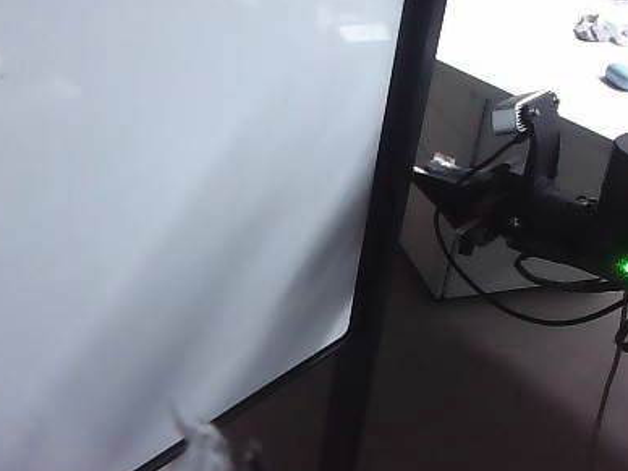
| pixel (227, 358) range from camera | 62 cm |
| the post near (394, 193) depth value | 66 cm |
| farther from lens, pixel (585, 99) or the white desk near (547, 31) | the white desk near (547, 31) |
| depth reading for pixel (170, 167) | 47 cm |
| greater camera distance (pixel (52, 248), pixel (538, 2)) | pixel (538, 2) |
| farther object (the whiteboard near (62, 112) | pixel (457, 128)) | pixel (457, 128) |
| pixel (452, 41) range from camera | 128 cm |
| distance the whiteboard near (62, 112) to the post near (394, 193) | 34 cm |
